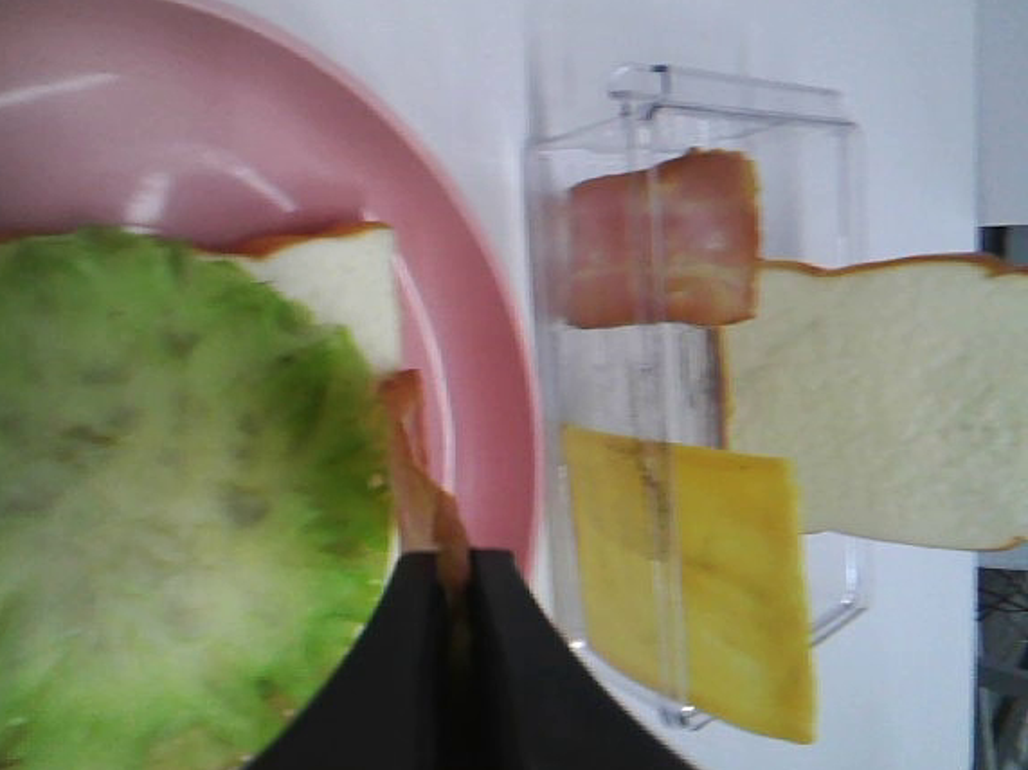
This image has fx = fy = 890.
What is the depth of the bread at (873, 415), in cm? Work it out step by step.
Real size ≈ 9.9 cm
Endpoints: (873, 265), (873, 537)
Apparent size = 537 - 265 = 272 px
Distance = focal length × real size / apparent size = 890 × 9.9 / 272 = 32.4 cm
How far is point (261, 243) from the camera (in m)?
0.204
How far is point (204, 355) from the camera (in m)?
0.179
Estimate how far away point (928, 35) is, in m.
0.488
